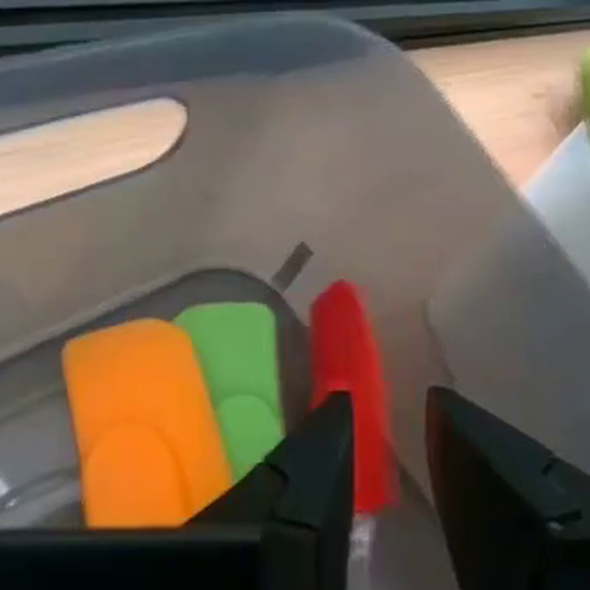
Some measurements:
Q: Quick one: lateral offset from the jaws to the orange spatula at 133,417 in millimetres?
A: left by 54 mm
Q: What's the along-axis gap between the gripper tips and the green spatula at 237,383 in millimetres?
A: approximately 22 mm
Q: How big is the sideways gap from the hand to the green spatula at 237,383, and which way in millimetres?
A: left by 33 mm
